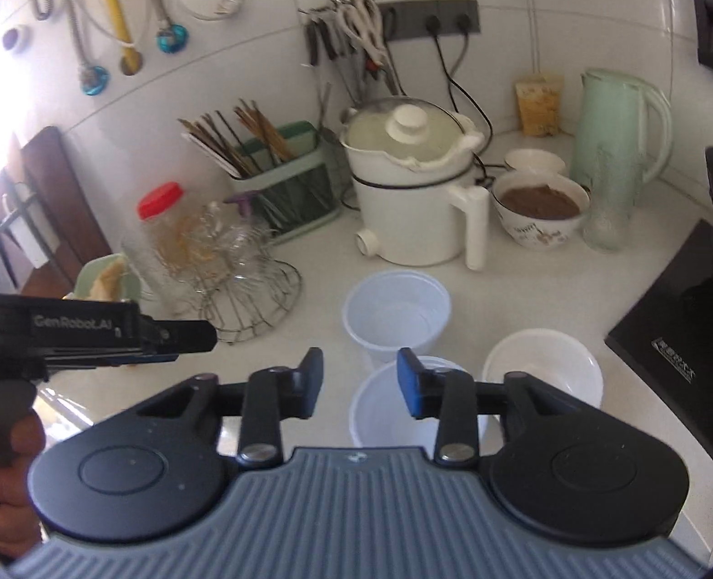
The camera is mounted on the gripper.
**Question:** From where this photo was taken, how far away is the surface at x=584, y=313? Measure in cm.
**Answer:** approx. 34.8 centimeters

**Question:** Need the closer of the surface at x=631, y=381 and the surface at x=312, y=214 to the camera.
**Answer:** the surface at x=631, y=381

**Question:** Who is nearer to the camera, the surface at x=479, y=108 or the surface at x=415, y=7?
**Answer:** the surface at x=415, y=7

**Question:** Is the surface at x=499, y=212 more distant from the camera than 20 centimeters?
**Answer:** yes

